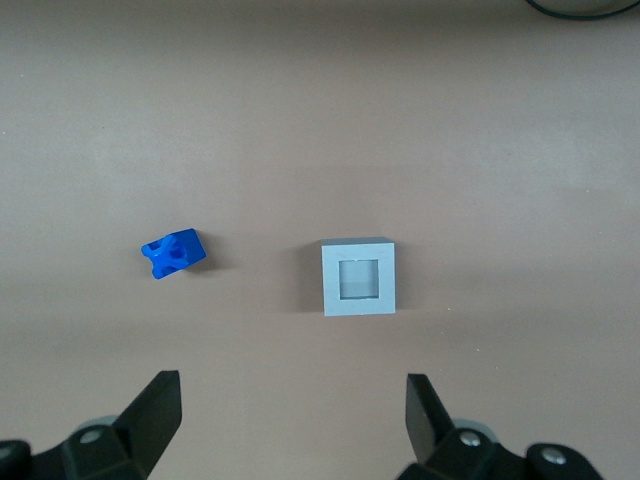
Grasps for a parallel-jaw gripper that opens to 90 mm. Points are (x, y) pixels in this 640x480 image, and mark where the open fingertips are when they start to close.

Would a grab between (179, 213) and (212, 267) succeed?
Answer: No

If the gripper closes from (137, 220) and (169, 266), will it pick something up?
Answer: No

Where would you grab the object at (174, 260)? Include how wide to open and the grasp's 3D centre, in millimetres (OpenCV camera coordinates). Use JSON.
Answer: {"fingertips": [[152, 226], [183, 282]], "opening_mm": 80, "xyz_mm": [-199, 18, 490]}

